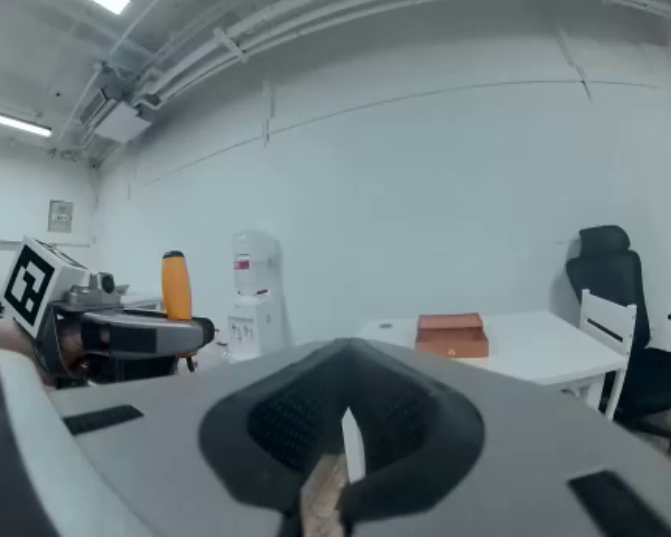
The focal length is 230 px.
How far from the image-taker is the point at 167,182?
2315 mm

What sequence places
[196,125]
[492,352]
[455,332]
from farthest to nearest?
[196,125] > [455,332] > [492,352]

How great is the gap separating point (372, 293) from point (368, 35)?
201.8 cm

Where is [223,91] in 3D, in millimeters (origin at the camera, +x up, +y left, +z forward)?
(1788, 1234, 1915)

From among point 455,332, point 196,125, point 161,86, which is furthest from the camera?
point 196,125

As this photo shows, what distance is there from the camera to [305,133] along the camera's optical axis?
1567 mm

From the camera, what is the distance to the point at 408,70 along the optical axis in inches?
48.36

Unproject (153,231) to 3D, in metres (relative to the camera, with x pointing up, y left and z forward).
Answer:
(0.359, 2.206, 2.474)

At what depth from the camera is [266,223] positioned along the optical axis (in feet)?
5.78

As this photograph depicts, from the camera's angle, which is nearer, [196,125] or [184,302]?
[184,302]

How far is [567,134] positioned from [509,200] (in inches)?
24.06

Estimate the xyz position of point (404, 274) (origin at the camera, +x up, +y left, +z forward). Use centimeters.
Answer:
(-4.5, -41.1, 139.4)

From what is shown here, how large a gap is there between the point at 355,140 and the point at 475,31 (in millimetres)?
1274

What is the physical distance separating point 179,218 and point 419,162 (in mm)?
2367

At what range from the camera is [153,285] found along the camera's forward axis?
2.53 metres

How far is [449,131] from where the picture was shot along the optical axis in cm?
118.3

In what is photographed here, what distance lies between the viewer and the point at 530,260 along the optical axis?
1.10 metres

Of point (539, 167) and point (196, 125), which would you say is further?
point (196, 125)

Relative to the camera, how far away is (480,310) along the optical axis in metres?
1.24

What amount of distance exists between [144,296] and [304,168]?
267.9 centimetres

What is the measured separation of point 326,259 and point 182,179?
1890 millimetres

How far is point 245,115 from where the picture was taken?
180.0 centimetres
